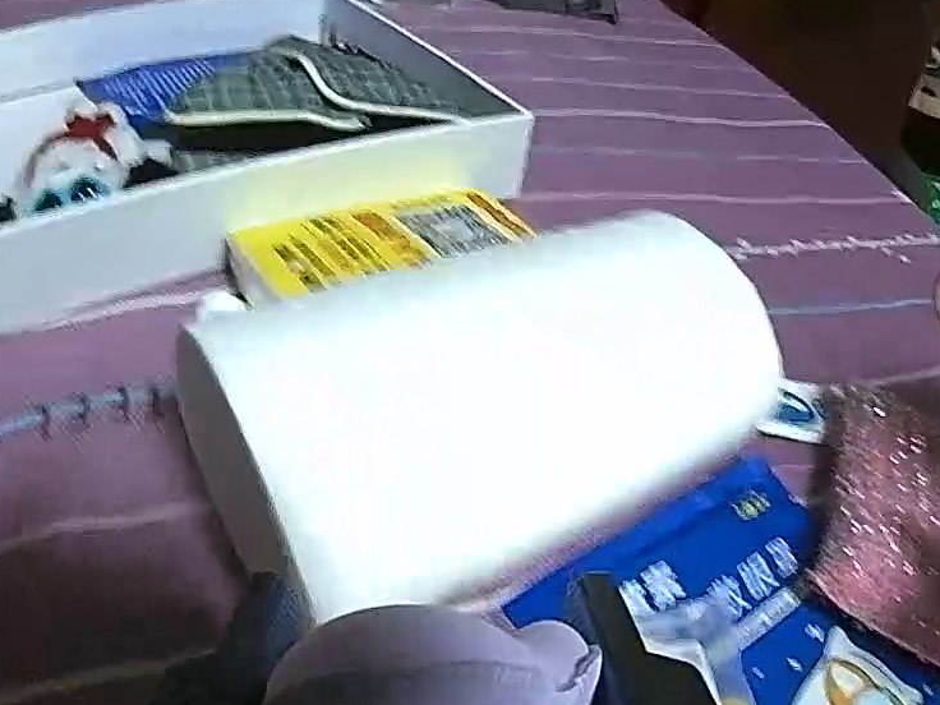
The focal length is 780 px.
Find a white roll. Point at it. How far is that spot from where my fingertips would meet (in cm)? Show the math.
Where the fingertips would meet: at (426, 594), depth ≈ 13.1 cm
White roll: at (406, 436), depth ≈ 15.0 cm
Forward = object depth - fingertip depth = 15.0 - 13.1 = 1.9 cm
Right of the fingertips ≈ -0.4 cm
Down from the fingertips ≈ -2.6 cm
Distance = sqrt(forward^2 + right^2 + down^2) = sqrt(1.9^2 + (-0.4)^2 + (-2.6)^2) = 3.2 cm
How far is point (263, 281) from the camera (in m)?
0.235
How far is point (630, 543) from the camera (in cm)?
20.1
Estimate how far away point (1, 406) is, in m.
0.210
